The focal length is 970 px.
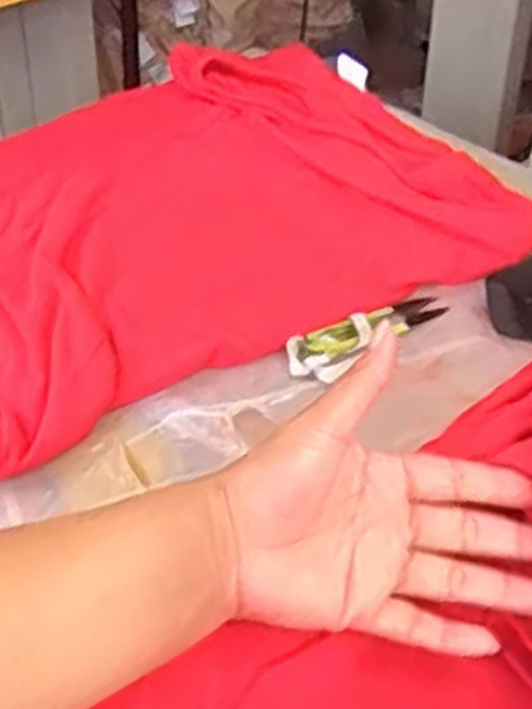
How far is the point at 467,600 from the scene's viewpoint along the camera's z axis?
0.428m

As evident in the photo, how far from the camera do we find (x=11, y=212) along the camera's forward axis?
70.9cm

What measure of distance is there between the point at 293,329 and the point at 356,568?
228 millimetres

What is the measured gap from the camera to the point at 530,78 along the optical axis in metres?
1.264

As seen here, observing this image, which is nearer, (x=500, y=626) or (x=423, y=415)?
(x=500, y=626)

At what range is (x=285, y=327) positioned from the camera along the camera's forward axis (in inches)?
24.50

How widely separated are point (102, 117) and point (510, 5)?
1.917 ft

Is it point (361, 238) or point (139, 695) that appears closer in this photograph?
point (139, 695)

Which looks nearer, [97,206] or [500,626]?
[500,626]

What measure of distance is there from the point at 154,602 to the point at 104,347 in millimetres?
260

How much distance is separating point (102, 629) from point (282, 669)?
0.344 feet

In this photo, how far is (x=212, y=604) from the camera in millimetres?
380

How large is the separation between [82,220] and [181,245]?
0.264ft

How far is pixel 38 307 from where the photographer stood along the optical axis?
0.623 metres

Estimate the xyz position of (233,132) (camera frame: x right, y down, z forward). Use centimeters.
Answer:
(-2.6, -18.2, 78.3)

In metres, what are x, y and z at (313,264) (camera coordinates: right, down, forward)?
(0.032, -0.062, 0.666)

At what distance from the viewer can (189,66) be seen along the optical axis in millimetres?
815

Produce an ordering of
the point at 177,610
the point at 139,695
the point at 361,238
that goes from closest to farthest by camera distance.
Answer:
the point at 177,610, the point at 139,695, the point at 361,238

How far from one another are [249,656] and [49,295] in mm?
296

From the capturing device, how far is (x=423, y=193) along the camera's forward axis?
2.268 feet

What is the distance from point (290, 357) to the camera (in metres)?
0.608

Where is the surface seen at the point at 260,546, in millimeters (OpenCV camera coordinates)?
(-3, 74, 389)

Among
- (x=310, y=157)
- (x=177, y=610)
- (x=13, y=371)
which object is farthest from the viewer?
(x=310, y=157)
